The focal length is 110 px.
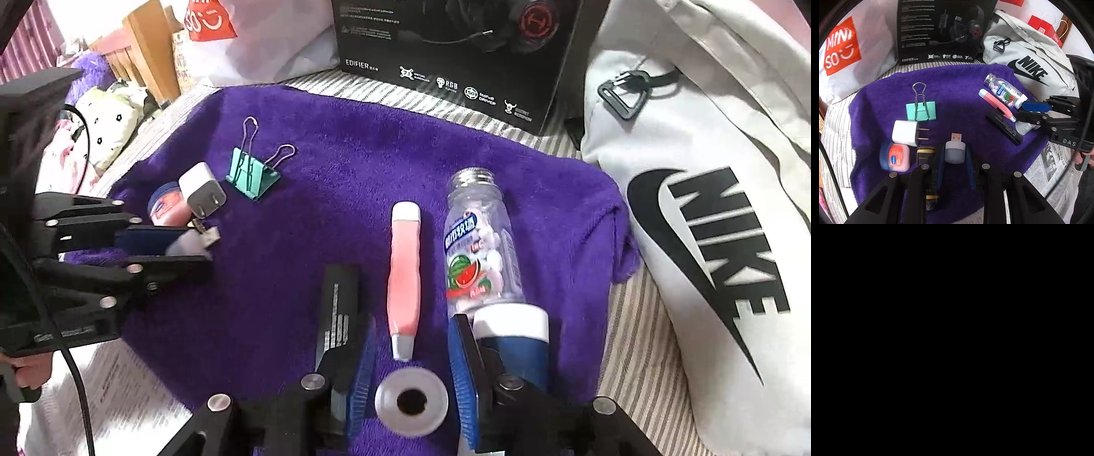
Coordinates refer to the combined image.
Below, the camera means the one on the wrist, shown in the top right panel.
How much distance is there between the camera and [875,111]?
0.127 meters

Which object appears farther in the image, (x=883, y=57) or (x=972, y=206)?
(x=883, y=57)

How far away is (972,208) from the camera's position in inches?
3.73

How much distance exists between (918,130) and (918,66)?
17.3 cm

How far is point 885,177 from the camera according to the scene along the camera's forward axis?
0.090 m

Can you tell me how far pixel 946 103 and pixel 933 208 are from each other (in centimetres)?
15.4

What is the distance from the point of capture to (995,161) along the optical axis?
13.8 cm

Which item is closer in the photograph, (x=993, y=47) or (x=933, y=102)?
(x=933, y=102)

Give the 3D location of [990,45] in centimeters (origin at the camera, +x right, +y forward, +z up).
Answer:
(9.8, 22.8, 20.4)

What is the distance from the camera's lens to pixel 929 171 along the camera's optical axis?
0.074 metres

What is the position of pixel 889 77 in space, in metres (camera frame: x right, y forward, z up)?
(-0.108, 0.138, 0.070)

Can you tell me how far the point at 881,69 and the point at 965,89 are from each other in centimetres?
18.9

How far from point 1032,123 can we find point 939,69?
6.97 inches

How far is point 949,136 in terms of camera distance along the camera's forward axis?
0.474 feet

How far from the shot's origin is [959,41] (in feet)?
0.667

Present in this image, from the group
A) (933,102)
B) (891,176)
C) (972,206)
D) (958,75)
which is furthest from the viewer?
(958,75)

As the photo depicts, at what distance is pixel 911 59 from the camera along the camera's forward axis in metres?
0.208
